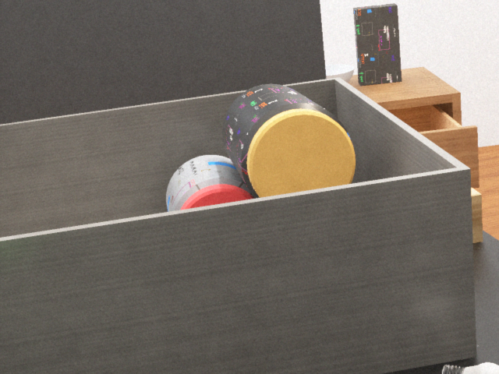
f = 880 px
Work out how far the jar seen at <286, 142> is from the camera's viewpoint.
586 millimeters

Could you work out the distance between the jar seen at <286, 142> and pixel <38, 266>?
191 millimeters

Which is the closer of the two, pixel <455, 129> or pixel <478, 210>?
pixel <478, 210>

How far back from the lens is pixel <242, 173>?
610 millimeters

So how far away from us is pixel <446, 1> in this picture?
3620 millimeters

